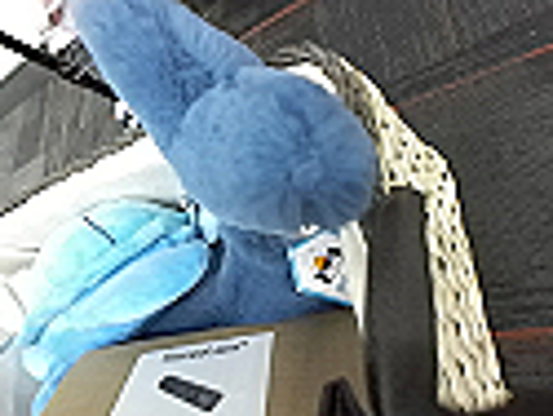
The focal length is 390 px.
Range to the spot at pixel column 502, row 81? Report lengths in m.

Approximately 0.470 metres.

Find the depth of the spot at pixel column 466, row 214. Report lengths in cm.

Approximately 46.5 centimetres.

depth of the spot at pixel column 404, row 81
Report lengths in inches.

Approximately 21.8 inches.

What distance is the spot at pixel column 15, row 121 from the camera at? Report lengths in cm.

Approximately 153.9 centimetres.

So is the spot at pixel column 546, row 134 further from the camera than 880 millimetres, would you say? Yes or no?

No.

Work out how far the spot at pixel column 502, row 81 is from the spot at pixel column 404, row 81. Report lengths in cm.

Approximately 13.0 centimetres.

